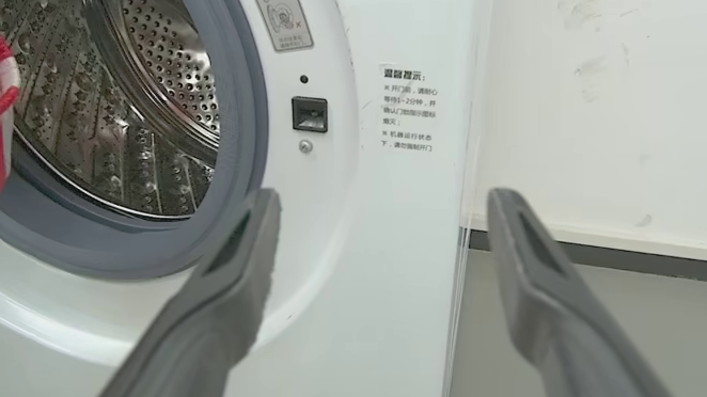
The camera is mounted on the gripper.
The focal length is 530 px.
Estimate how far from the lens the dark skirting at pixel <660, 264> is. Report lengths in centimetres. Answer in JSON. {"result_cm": 90.6}
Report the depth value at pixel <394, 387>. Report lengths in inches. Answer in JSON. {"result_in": 15.7}
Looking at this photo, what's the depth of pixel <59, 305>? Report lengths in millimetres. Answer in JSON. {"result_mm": 494}
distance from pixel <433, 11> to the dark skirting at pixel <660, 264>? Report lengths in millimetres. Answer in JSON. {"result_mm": 845}
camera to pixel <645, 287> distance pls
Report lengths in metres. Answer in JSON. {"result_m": 0.899}
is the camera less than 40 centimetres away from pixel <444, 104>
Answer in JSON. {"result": true}
